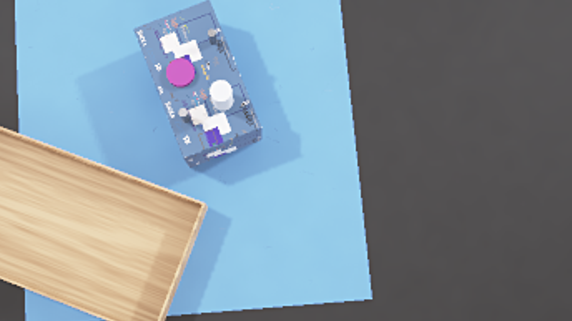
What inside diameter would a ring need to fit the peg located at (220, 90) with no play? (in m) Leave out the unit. 0.018
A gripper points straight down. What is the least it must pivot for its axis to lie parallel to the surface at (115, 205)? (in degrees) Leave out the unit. 90
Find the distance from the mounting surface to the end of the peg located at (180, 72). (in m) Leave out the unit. 0.006
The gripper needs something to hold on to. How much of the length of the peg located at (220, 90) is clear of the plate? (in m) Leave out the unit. 0.035
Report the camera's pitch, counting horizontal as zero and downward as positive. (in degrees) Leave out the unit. 81
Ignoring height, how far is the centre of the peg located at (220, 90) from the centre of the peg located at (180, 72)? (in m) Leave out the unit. 0.045
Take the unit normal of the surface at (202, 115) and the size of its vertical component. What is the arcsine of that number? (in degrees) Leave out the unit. 90
